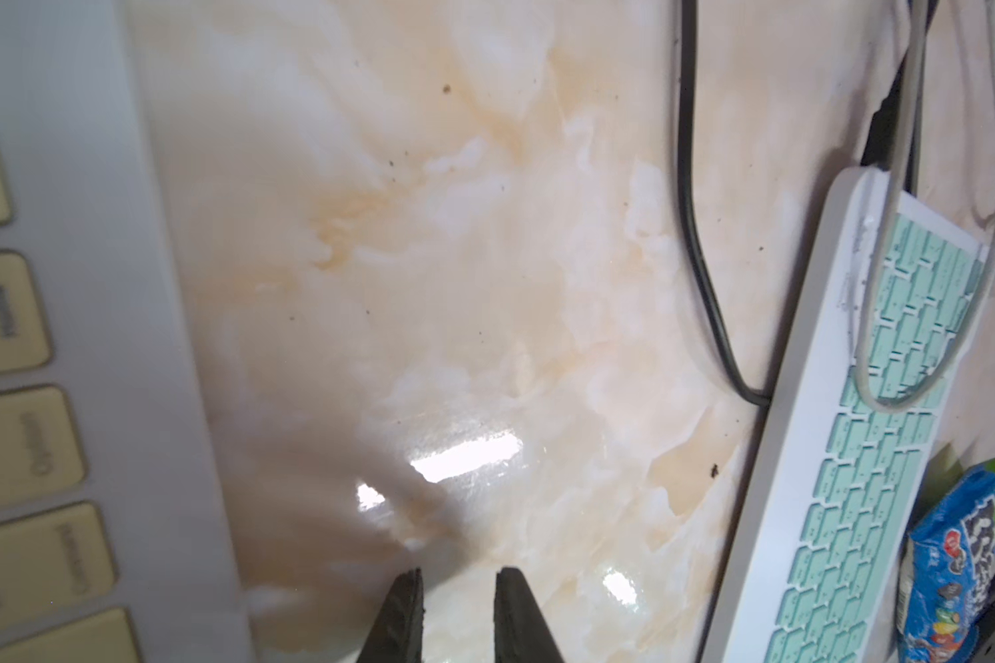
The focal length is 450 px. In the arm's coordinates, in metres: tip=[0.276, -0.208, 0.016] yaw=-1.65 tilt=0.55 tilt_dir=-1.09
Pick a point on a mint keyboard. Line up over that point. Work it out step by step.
Mint keyboard: at (845, 480)
Spot straight below the gripper: (440, 580)
Offset right in the image ≈ 0.174 m
Offset up in the image ≈ -0.014 m (measured parallel to the ground, though from here the point appears above the landing spot)
Image right, in the arm's axes = (cos(yaw), sin(yaw)) = (cos(-1.65), sin(-1.65)) = (-0.079, -0.997)
Image up, in the arm's axes = (-sin(yaw), cos(yaw)) = (0.997, -0.079)
Move = offset right * image right + offset up * image up = 0.174 * (-0.079, -0.997) + (-0.014) * (0.997, -0.079) = (-0.028, -0.172) m
Goal = tip + move = (0.276, -0.208) + (-0.028, -0.172) = (0.248, -0.380) m
Length of the move = sqrt((-0.028)^2 + (-0.172)^2) = 0.174 m
Lined up before the move (within 0.02 m)? 0.174 >= 0.02, so no
